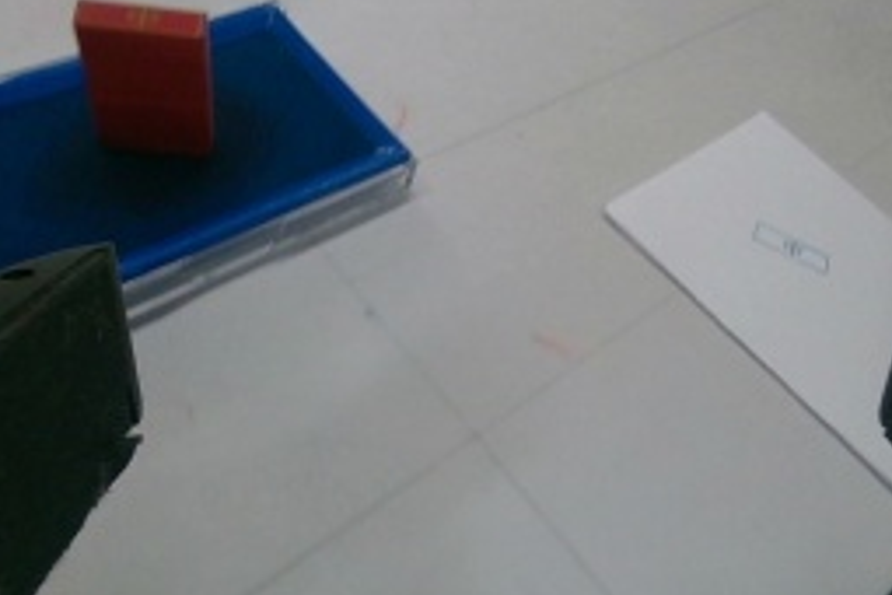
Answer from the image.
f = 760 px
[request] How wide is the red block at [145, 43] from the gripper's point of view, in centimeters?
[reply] Probably around 3.4 centimeters.
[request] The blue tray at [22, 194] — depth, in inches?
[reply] The blue tray at [22, 194] sits about 8.3 inches away.
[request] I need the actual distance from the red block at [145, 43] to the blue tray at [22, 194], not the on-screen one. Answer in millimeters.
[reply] Somewhere around 56 millimeters.
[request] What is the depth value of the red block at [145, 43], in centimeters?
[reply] 19.6 centimeters from the camera.
